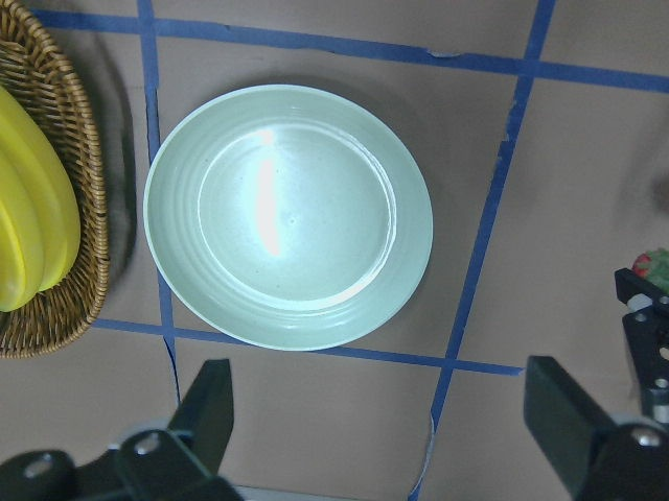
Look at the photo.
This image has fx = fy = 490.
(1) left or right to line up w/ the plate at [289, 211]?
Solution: Left.
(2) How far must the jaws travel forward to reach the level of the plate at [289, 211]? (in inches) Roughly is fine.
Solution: About 8 in.
